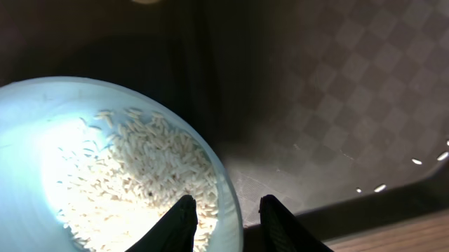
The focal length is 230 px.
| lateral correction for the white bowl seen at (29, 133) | Left |
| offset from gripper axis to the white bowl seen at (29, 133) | 0.094 meters left, then 0.021 meters up |
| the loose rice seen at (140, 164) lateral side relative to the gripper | Left |
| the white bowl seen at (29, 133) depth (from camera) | 0.109 meters |
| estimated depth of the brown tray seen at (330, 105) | 0.124 meters |
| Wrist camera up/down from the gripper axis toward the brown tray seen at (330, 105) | Up |
